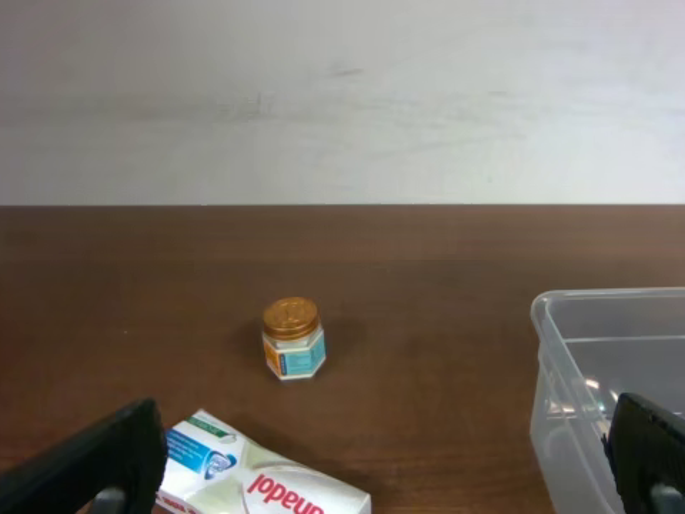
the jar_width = 42 mm
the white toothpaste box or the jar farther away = the jar
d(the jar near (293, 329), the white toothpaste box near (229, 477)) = 108 mm
